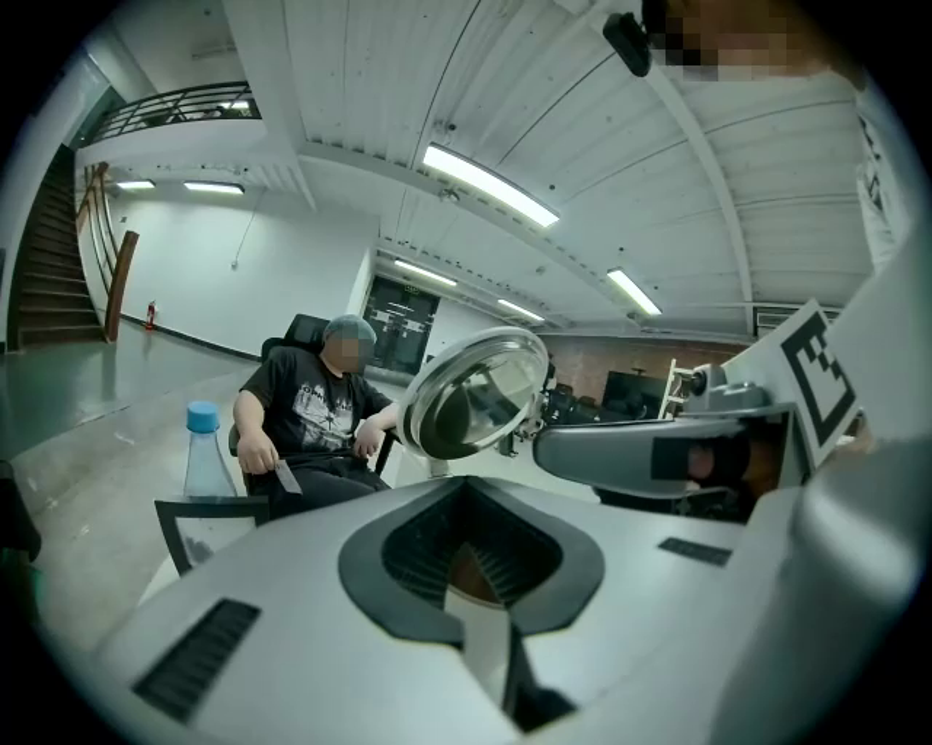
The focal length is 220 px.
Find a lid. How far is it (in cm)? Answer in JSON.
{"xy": [474, 389], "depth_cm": 14.2}
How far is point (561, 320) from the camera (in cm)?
491.0
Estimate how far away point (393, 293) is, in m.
4.56
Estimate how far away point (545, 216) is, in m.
1.55
